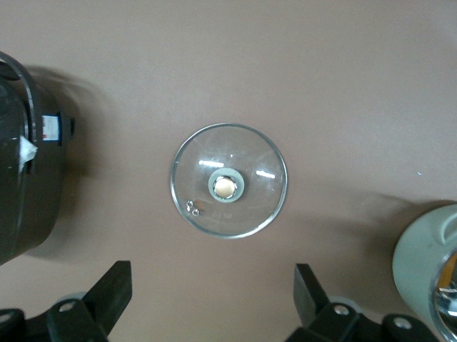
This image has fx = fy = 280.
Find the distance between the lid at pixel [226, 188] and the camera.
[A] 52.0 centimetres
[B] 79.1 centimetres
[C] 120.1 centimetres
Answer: A
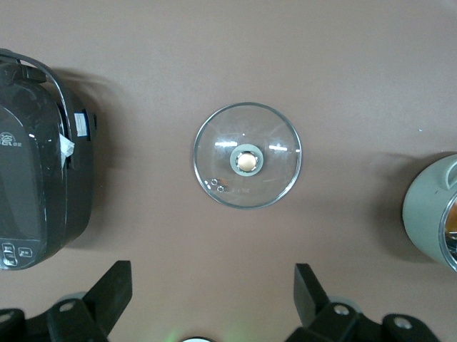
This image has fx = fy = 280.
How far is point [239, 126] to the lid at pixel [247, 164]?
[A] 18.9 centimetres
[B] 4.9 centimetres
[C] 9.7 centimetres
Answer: C
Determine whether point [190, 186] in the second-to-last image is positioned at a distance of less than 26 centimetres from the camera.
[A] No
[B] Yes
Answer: A
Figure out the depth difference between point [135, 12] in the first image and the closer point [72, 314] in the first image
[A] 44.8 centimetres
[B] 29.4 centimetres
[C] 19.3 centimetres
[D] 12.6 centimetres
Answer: A
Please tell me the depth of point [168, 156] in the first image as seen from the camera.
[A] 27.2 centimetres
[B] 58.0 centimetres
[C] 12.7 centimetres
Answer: B
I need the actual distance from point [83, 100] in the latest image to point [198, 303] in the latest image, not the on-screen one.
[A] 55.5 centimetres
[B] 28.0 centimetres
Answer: A
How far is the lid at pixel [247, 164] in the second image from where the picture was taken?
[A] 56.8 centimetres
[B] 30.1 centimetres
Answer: A
